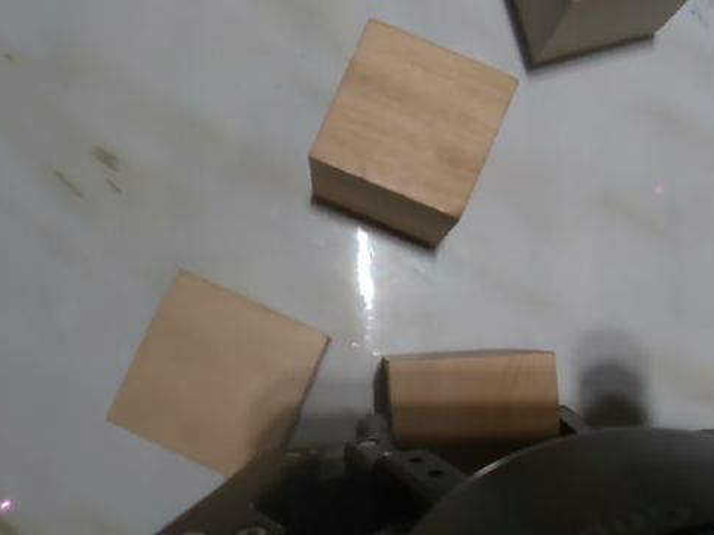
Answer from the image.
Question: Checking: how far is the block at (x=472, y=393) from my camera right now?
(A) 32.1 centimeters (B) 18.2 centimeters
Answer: (B)

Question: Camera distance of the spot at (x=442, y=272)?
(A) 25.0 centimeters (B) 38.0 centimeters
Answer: (A)

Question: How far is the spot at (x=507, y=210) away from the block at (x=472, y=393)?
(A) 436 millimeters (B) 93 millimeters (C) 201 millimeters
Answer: (B)

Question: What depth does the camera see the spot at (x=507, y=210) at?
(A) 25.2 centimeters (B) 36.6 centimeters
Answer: (A)

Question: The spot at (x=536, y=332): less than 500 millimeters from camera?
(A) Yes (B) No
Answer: (A)

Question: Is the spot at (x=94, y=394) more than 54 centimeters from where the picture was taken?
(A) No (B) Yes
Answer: (A)

